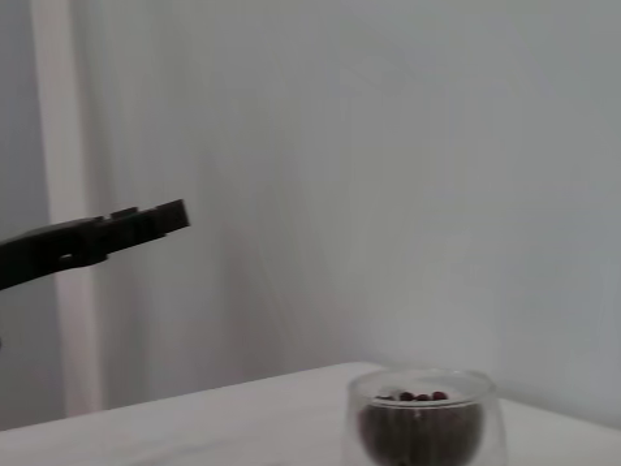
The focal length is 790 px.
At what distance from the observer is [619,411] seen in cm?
57.5

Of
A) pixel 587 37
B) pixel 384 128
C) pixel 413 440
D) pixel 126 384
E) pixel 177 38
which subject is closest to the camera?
pixel 413 440

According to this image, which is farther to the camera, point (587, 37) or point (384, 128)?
point (384, 128)

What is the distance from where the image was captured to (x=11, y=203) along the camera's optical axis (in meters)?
1.448

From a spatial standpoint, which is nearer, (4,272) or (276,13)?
(4,272)

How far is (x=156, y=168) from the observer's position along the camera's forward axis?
1.216 m

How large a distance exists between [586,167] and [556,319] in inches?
4.85

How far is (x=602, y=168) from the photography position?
0.569 meters

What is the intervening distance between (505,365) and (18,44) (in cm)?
112.2

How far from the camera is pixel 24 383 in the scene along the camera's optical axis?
154.9 cm

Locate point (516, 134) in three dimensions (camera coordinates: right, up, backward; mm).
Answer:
(165, 79, -629)

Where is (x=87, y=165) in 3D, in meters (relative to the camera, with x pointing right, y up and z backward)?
(-0.401, 0.121, -1.454)

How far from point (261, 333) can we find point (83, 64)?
656 mm

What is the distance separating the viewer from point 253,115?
962mm

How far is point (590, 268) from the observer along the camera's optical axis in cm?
58.5

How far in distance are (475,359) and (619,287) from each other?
0.550ft

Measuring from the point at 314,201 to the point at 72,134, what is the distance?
0.740m

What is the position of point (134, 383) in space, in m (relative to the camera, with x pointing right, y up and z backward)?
(-0.312, -0.269, -1.424)

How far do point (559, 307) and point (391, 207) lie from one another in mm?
212

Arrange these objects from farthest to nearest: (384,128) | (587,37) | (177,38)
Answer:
(177,38)
(384,128)
(587,37)

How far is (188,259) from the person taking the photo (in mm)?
1172

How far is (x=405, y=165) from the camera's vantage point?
743 millimetres
